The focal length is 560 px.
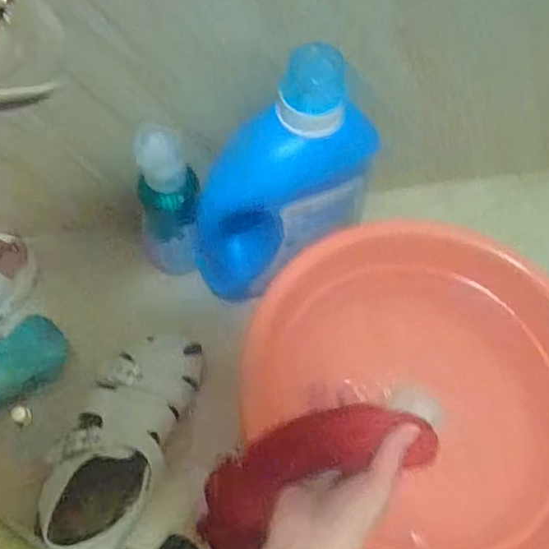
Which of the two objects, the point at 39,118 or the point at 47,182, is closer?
the point at 39,118

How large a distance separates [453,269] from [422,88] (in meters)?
0.202

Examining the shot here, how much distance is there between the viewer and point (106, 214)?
0.699 m

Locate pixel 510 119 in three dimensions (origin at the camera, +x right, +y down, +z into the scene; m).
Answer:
(0.291, -0.191, 0.690)

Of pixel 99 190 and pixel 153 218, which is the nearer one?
pixel 153 218

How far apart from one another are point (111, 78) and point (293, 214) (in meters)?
0.220

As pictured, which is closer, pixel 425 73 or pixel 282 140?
pixel 282 140

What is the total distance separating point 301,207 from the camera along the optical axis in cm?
55.2

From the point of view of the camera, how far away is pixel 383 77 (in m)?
0.573

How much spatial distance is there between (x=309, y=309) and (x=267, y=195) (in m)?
0.136

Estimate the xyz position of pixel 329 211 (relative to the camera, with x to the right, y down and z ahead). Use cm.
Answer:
(5.6, -6.5, 57.6)

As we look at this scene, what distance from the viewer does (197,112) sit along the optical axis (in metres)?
0.574

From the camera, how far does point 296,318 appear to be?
0.607 m

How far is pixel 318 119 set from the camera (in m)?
0.480

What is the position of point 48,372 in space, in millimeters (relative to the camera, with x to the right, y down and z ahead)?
(-239, 103, 598)

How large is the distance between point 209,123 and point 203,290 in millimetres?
210

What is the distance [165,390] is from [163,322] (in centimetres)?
11.4

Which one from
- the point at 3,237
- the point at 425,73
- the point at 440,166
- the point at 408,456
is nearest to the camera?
the point at 408,456

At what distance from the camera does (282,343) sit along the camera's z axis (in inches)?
24.00

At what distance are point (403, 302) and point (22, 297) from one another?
1.456ft

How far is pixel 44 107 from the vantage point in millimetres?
558

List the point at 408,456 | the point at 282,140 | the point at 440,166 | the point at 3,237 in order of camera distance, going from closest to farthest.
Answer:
the point at 408,456 < the point at 282,140 < the point at 3,237 < the point at 440,166

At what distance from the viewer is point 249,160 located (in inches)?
21.24
